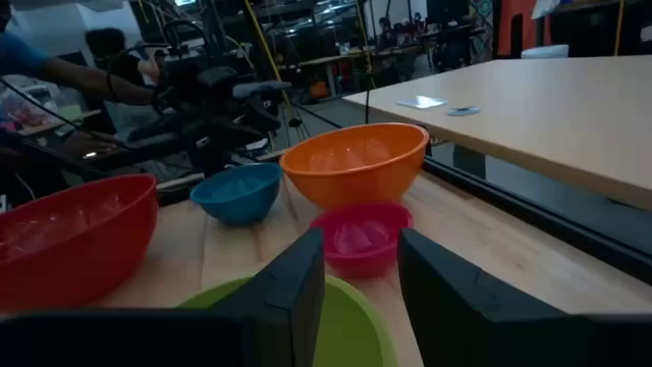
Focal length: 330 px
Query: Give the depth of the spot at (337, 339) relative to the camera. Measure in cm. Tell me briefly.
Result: The spot at (337, 339) lies at roughly 23.3 centimetres from the camera.
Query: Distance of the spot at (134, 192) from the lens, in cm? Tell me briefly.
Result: Measured from the camera, the spot at (134, 192) is 49.1 centimetres away.
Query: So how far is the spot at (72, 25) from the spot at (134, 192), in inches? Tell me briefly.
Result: Between the spot at (72, 25) and the spot at (134, 192), the distance is 163.0 inches.
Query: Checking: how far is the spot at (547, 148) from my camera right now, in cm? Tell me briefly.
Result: The depth of the spot at (547, 148) is 47.6 centimetres.
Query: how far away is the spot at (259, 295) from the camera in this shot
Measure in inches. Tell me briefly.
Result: In camera coordinates, the spot at (259, 295) has a depth of 2.5 inches.
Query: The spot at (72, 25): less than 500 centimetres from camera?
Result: Yep
